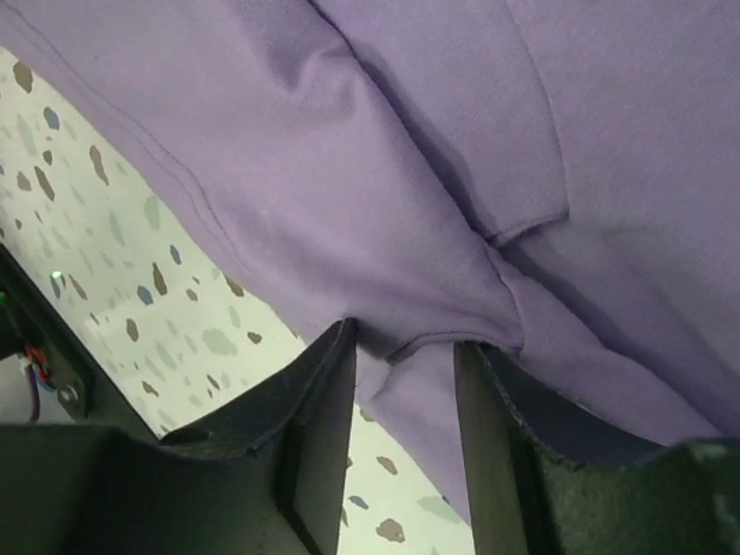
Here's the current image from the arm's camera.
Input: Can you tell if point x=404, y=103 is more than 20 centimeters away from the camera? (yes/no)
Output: no
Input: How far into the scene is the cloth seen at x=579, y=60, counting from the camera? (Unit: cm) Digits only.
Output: 10.7
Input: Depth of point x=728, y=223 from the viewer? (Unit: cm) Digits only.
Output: 10.1
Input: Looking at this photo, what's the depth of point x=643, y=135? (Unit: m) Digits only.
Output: 0.105
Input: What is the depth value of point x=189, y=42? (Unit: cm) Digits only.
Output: 15.4
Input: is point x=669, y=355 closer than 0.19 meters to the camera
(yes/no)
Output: yes
